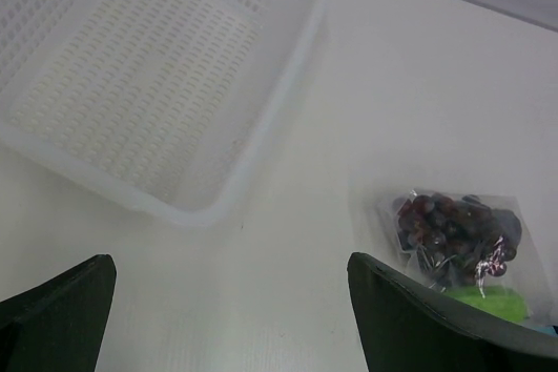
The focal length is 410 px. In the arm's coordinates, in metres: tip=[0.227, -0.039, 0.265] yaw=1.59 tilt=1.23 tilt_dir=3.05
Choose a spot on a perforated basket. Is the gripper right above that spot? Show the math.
Perforated basket: at (139, 77)
Going straight down, the gripper lands at: (153, 320)
Gap right in the image ≈ -0.033 m
Gap up in the image ≈ 0.251 m
Image right, in the arm's axes = (cos(yaw), sin(yaw)) = (cos(1.59), sin(1.59)) = (-0.019, 1.000)
Image up, in the arm's axes = (-sin(yaw), cos(yaw)) = (-1.000, -0.019)
Move = gap right × image right + gap up × image up = -0.033 × (-0.019, 1.000) + 0.251 × (-1.000, -0.019) = (-0.250, -0.038) m
Goal = tip + move = (0.227, -0.039) + (-0.250, -0.038) = (-0.023, -0.077) m
Length of the move = √((-0.250)² + (-0.038)²) = 0.253 m
Lined up (within 0.02 m)? 0.253 ≥ 0.02, so no
